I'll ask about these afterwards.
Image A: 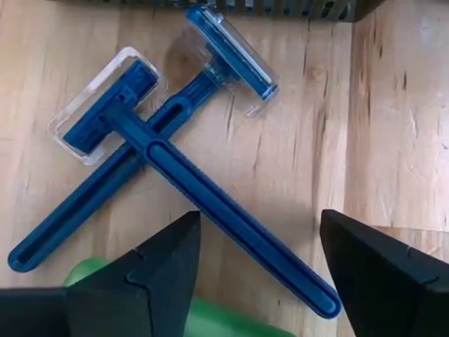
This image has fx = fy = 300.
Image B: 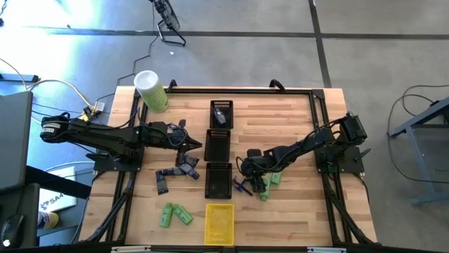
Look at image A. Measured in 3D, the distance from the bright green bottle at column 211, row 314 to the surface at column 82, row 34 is 4.6in.
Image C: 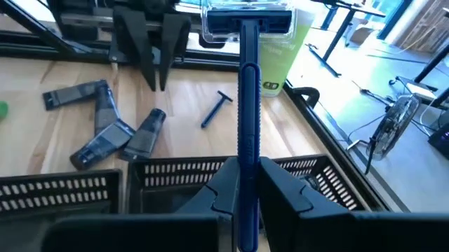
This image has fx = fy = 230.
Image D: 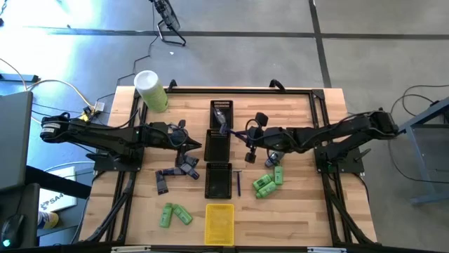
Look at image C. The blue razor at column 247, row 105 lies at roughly 3.9in from the camera.
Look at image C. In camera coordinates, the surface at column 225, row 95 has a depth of 19.6in.
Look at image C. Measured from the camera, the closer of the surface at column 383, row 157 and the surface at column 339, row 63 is the surface at column 383, row 157.
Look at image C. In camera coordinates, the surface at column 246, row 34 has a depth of 4.0in.
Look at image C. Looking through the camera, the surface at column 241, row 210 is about 3.7in away.
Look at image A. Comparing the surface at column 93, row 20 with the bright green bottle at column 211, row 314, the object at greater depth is the surface at column 93, row 20.
